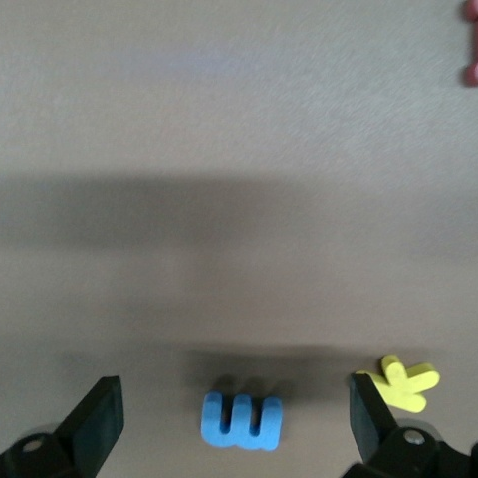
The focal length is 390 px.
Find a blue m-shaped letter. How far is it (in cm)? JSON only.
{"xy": [223, 433], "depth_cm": 17.6}
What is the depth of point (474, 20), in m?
0.144
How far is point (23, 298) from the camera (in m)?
0.171
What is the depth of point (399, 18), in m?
0.146
